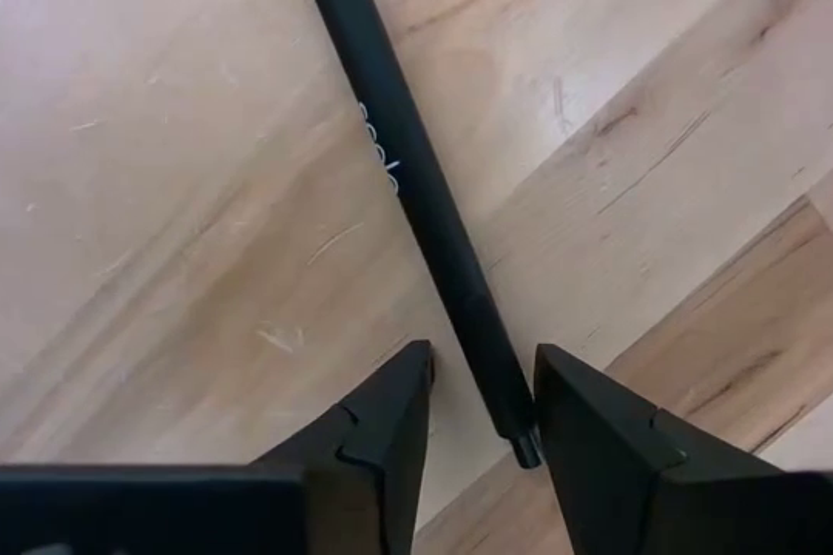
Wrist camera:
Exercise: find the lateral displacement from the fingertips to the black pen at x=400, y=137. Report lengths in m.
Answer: 0.018 m left
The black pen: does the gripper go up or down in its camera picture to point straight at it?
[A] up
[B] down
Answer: A
